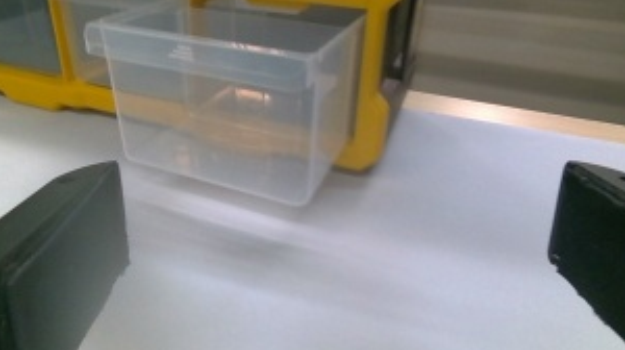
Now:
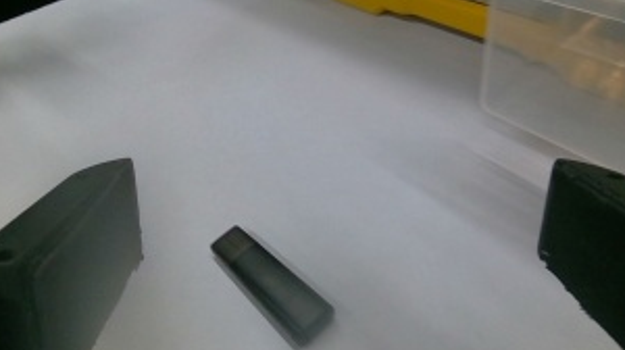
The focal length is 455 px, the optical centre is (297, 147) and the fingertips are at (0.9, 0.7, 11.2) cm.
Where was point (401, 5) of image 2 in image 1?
[74, 99]
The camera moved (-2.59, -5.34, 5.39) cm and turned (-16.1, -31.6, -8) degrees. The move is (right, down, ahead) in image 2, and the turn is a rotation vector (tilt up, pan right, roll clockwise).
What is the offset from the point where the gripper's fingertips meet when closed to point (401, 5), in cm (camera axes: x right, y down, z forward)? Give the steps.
Same point in image 1: (74, 99)
Lens distortion: small
With the camera's turn undone = (74, 99) rotated by (16.1, 31.6, 8) degrees = (353, -42)
Disparity in x = 353 - 401 = -48 px
Pixels from centre = 353 - 297 = 56 px
Depth = (focal length * move right - pixels from centre * move ahead) / disparity = (455 * (-2.59) - 56 * 5.39) / (-48) = (-1178.45 - 301.84) / (-48) = -1480.29 / (-48) = 30.8 cm
Right of the camera = (x - centre x) * depth / focal length = (401 - 297) * 30.8 / 455 = 7.0 cm
Down from the camera = (y - centre y) * depth / focal length = (5 - 147) * 30.8 / 455 = -9.6 cm
From the fingertips = (right, down, depth) - fingertips = (7.0, -9.6, 30.8) - (0.9, 0.7, 11.2) = (6.1, -10.3, 19.6) cm
Would the fingertips close on that exact spot? no
